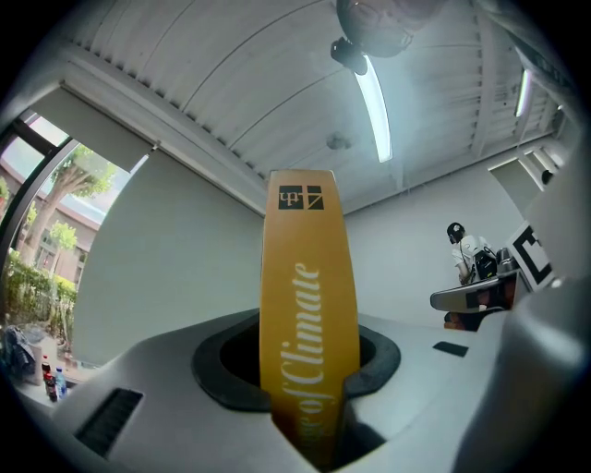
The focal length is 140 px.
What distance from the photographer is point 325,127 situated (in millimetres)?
1362

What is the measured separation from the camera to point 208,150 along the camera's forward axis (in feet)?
4.208

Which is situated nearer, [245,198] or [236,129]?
[236,129]

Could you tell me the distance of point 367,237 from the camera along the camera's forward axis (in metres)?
2.246

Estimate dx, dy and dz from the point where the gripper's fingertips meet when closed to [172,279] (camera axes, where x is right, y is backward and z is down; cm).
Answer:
(-100.2, -78.6, 28.3)

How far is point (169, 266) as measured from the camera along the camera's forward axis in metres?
0.908

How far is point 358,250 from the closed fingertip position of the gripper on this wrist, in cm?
241.0

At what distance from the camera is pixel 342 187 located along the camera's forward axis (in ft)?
7.294

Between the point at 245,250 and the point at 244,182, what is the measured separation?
3.015 feet

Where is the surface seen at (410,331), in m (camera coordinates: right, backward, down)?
(1.602, -1.383, 1.290)

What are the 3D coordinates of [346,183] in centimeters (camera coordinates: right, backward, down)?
(86.4, -214.9, -91.1)

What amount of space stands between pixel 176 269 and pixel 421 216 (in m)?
3.241

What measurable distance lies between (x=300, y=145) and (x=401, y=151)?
4.761ft

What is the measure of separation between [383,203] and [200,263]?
2880 mm

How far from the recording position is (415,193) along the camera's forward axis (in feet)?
6.456

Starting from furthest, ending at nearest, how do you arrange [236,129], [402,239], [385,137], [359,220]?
[359,220], [402,239], [236,129], [385,137]

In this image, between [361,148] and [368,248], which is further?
[368,248]

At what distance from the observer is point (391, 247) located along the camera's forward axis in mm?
1964

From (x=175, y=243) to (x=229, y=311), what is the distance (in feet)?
2.700

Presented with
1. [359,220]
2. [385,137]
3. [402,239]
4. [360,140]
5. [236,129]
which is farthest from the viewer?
[359,220]

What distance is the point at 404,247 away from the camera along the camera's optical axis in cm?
185.4

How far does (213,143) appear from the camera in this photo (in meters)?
1.308

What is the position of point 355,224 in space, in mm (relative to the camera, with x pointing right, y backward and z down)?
(1129, -2441, -244)

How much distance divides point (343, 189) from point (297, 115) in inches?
55.77

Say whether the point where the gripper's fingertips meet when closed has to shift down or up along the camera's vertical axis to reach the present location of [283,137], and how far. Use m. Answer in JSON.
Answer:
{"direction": "up", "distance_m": 1.257}

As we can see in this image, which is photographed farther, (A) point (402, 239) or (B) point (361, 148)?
(A) point (402, 239)

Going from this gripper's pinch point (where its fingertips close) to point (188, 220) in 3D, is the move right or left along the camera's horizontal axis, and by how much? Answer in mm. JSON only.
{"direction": "left", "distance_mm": 1038}
